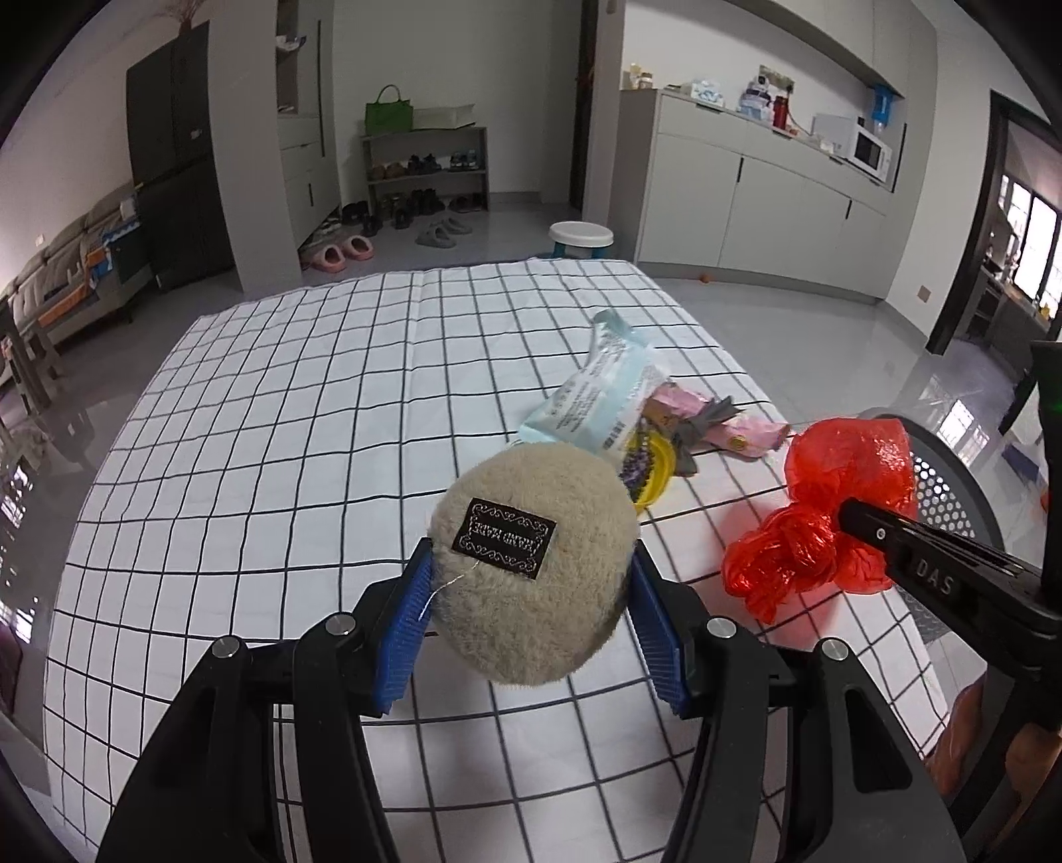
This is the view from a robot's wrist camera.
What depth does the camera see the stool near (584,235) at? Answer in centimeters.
140.6 centimeters.
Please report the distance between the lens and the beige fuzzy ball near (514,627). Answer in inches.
3.7 inches.
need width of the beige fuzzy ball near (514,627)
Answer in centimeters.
5.2 centimeters.
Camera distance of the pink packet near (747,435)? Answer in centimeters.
27.5 centimeters.
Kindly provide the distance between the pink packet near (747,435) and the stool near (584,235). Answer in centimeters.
138.3 centimeters.
